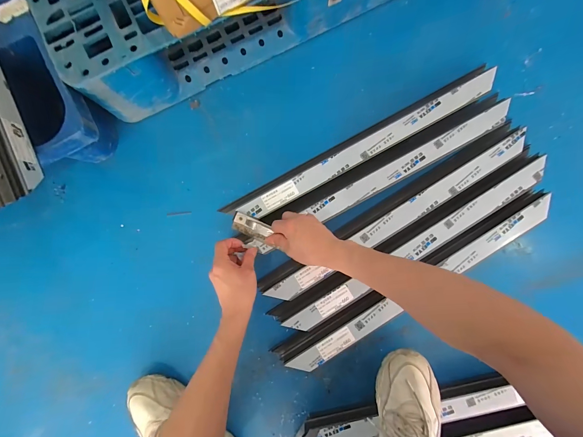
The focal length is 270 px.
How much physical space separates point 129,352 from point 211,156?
46.3 cm

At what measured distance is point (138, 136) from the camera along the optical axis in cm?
59.6

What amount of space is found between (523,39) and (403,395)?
2.527ft

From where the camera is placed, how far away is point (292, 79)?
1.927 ft

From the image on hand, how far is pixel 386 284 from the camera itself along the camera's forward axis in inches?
14.21

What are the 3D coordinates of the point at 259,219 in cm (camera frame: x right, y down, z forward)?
(-6.1, 0.1, 53.1)

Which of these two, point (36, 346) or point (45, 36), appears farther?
point (36, 346)

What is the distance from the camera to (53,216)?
1.962 feet

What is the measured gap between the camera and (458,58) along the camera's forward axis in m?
0.590

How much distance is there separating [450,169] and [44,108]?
0.759 metres

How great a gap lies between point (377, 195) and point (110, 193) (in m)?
0.568

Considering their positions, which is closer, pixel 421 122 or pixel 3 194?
pixel 3 194

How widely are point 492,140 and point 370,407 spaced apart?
58.3 centimetres

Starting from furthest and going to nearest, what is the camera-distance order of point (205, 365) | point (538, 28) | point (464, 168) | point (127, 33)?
point (538, 28)
point (464, 168)
point (127, 33)
point (205, 365)

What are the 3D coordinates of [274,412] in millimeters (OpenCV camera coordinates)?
(-34, 396, 555)

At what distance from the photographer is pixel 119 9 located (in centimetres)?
45.4

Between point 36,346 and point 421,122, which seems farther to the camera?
point 36,346

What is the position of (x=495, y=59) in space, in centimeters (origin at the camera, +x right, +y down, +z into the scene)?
(43.6, -34.1, 57.7)

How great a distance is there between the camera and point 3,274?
590mm

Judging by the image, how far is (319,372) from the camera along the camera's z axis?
0.556 m

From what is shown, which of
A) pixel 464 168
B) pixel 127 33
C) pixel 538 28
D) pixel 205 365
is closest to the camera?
pixel 205 365

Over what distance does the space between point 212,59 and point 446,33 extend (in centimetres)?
50.9

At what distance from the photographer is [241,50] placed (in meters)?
0.568
